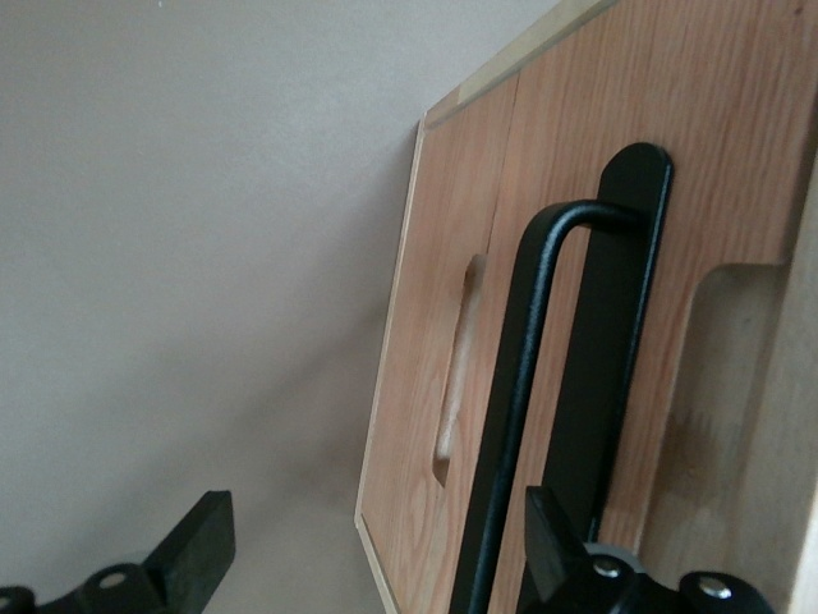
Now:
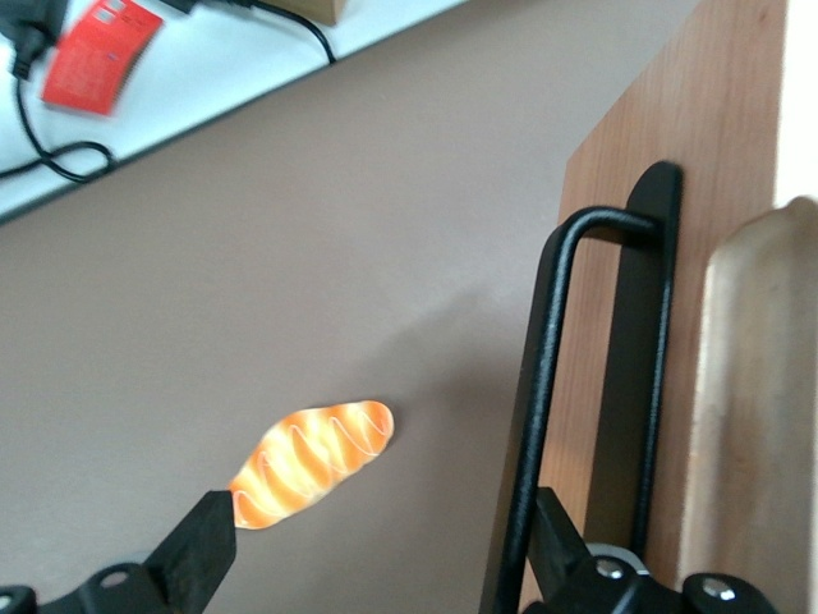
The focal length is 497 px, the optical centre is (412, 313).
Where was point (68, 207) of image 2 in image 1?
out of view
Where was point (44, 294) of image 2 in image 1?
out of view
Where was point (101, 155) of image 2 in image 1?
out of view
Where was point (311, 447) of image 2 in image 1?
out of view
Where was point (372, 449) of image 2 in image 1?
out of view
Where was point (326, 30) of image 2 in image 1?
out of view
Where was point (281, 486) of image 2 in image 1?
out of view
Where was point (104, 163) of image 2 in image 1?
out of view
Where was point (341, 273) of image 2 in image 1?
out of view
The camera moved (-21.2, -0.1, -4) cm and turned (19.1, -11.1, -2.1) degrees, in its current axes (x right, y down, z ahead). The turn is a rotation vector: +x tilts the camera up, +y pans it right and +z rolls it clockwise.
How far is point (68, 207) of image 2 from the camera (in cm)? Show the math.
Same point in image 1: out of view, so can't triangulate
Depth by eye ≈ 38.9 cm
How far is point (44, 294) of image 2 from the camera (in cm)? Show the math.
Same point in image 1: out of view, so can't triangulate
Depth by eye ≈ 37.7 cm
